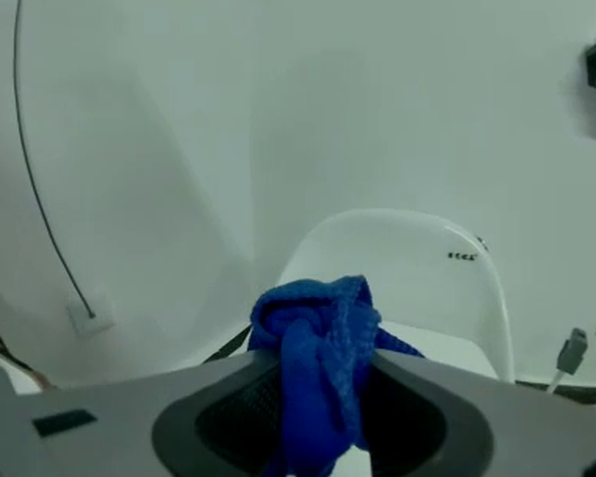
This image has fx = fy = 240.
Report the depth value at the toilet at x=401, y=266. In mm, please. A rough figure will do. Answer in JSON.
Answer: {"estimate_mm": 387}
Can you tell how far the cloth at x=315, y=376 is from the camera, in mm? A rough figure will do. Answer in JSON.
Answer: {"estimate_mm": 77}
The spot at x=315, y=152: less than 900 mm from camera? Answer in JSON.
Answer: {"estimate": true}
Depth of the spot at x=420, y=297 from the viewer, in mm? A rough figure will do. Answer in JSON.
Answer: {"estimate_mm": 368}
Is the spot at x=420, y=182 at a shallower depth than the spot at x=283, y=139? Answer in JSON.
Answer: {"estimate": true}
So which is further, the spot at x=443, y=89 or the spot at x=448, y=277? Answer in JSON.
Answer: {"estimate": "spot at x=443, y=89"}
